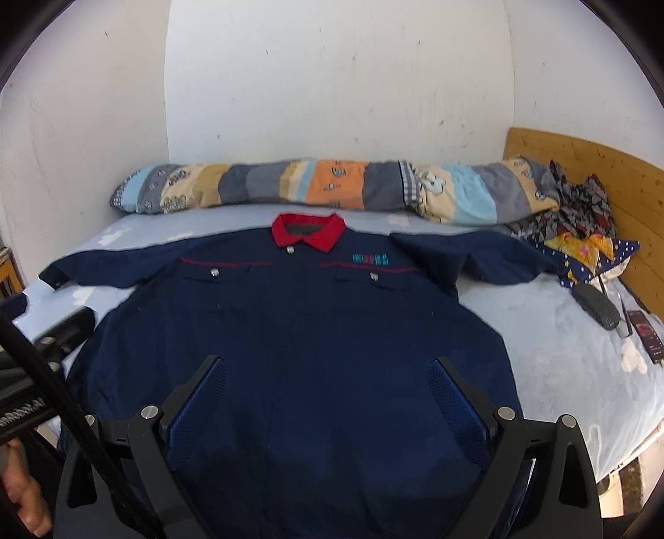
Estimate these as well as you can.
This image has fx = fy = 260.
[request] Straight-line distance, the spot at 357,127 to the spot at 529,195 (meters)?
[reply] roughly 0.837 meters
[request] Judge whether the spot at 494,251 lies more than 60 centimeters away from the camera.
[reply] no
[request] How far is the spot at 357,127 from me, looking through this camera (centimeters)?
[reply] roughly 103.9 centimeters
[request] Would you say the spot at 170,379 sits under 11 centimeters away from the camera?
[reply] no
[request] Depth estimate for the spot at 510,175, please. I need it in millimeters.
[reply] roughly 577 millimeters
